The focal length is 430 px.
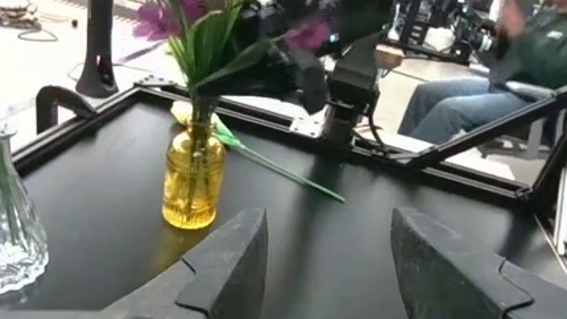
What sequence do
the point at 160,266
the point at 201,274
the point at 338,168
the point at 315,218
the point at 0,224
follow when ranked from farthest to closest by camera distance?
the point at 338,168 > the point at 315,218 > the point at 160,266 > the point at 0,224 > the point at 201,274

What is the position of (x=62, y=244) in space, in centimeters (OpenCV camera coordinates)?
(-22.2, 8.5, 43.5)

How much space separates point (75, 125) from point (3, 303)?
1.029 feet

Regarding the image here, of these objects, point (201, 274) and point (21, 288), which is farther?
point (21, 288)

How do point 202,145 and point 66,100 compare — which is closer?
point 202,145

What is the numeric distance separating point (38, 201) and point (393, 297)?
409mm

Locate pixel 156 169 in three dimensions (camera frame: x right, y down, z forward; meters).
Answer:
(-0.172, 0.013, 0.585)

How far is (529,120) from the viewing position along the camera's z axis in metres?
0.645

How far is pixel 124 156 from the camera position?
598 millimetres

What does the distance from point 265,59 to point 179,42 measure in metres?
0.079

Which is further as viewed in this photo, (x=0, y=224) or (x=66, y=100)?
(x=66, y=100)

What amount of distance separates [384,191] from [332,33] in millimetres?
332

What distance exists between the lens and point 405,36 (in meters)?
1.917

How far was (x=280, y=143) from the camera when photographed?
2.410 feet

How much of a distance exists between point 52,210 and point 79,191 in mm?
43

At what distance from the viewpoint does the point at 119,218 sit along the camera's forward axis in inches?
19.19

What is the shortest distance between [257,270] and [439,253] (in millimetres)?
36

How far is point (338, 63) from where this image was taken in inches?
26.53

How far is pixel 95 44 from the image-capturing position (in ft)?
8.389

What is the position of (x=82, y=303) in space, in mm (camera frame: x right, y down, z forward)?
(-177, 127, 380)

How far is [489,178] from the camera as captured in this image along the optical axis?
748 mm

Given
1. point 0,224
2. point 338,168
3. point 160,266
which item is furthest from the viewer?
point 338,168

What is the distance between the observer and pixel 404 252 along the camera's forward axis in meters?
0.095
